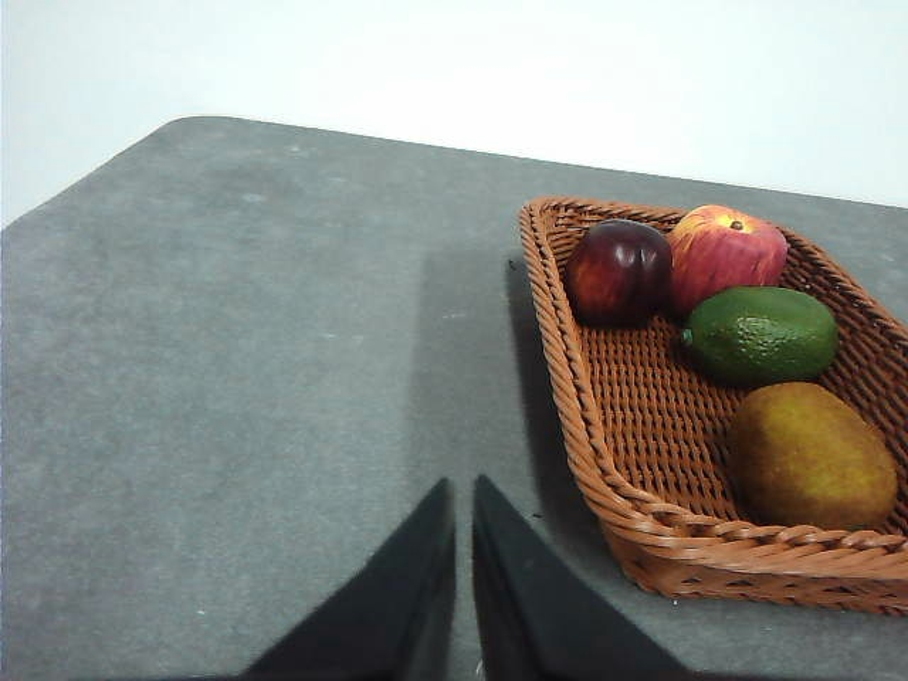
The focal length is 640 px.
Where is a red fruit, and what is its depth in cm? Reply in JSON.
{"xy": [619, 266], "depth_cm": 36.6}
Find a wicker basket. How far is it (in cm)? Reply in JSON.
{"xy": [644, 422], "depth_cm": 32.4}
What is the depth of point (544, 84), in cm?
67.1
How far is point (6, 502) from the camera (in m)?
0.243
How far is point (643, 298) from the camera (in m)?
0.378
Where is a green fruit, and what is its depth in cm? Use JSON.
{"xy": [748, 334], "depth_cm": 33.4}
